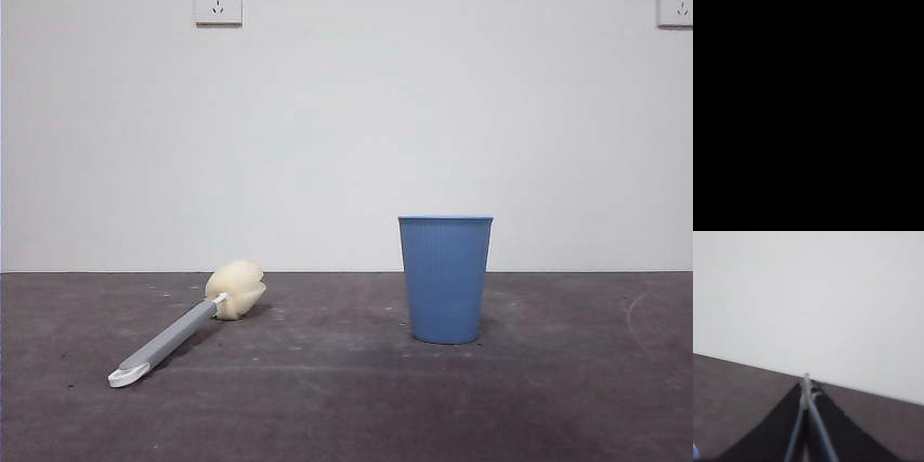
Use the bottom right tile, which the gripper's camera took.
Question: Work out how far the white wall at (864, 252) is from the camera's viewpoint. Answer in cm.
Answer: 73

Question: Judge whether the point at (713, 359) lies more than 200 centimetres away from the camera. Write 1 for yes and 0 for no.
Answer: 0

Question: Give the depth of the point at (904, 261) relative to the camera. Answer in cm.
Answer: 72

